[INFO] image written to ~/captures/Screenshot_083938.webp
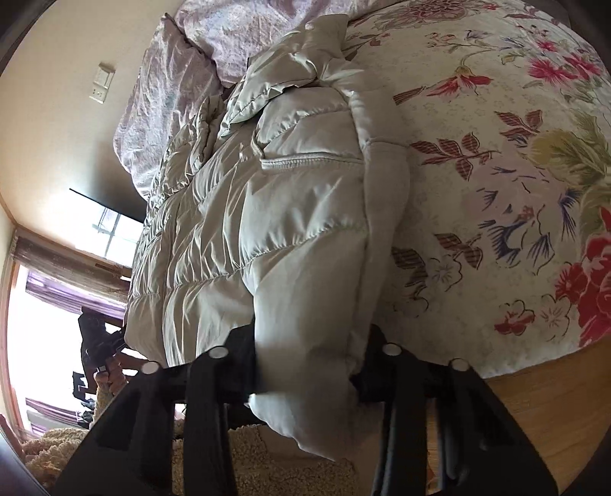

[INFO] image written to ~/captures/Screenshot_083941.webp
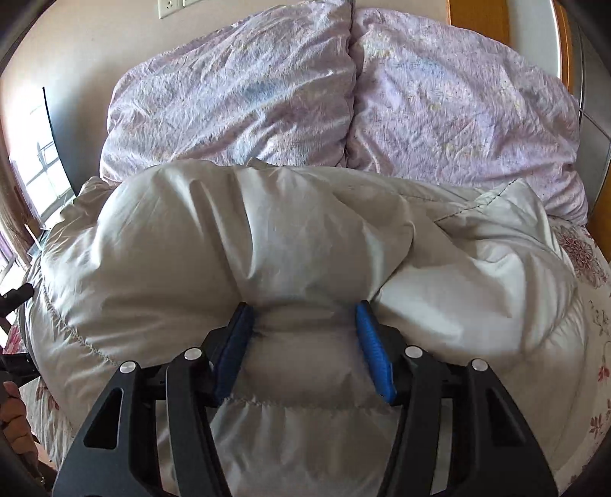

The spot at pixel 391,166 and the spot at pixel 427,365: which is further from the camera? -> the spot at pixel 391,166
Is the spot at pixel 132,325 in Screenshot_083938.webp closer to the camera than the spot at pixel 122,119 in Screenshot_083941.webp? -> yep
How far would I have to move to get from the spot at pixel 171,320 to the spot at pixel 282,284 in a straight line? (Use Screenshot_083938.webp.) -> approx. 18.1 centimetres
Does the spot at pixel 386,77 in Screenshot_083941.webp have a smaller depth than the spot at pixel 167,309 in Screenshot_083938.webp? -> nope
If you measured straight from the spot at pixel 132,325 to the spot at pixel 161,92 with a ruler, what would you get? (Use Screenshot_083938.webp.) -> approx. 57.2 centimetres
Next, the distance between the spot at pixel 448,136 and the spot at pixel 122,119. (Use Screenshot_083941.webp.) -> approx. 68.3 centimetres
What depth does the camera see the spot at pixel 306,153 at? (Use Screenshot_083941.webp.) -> approx. 31.4 centimetres
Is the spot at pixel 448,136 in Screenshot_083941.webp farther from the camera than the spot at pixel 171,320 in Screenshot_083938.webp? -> yep
